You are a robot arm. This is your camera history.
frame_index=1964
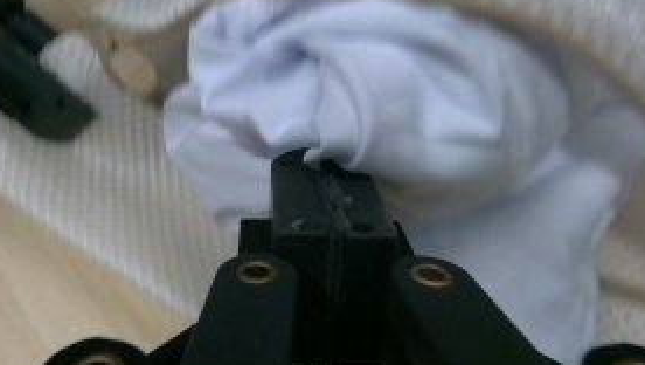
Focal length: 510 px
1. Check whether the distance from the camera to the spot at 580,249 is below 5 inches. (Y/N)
N
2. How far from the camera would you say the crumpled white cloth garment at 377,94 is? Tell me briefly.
Roughly 3.6 inches.
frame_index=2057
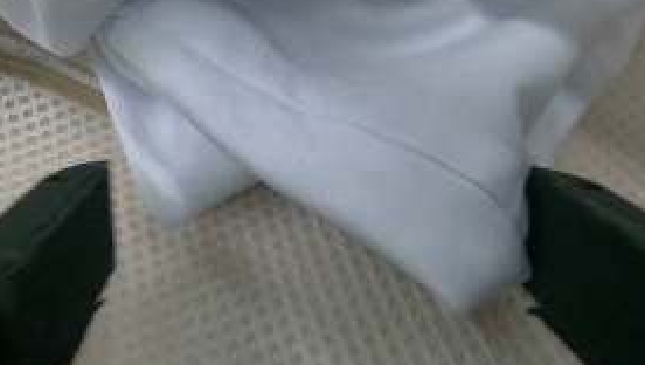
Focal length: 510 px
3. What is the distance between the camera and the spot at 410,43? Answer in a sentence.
The spot at 410,43 sits about 3.8 inches away.
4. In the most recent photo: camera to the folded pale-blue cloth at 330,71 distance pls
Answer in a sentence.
I'd estimate 3.7 inches.
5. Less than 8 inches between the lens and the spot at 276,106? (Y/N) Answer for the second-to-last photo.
Y
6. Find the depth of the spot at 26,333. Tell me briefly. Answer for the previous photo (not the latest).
6.2 inches or so.
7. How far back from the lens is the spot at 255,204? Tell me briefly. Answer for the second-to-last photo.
Close to 4.6 inches.
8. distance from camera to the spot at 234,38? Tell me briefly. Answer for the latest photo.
About 3.7 inches from the camera.
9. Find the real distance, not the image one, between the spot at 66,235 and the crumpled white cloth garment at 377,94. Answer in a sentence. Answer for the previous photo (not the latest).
I get 4.9 inches.
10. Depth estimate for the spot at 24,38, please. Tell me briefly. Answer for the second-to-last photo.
Maybe 6.1 inches.
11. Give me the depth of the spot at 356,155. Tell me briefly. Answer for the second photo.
About 3.5 inches.
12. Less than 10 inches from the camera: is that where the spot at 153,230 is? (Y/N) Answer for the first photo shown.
Y
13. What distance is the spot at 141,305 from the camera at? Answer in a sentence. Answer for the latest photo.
I'd estimate 4.0 inches.
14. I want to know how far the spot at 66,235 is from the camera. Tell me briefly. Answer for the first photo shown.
Approximately 6.5 inches.
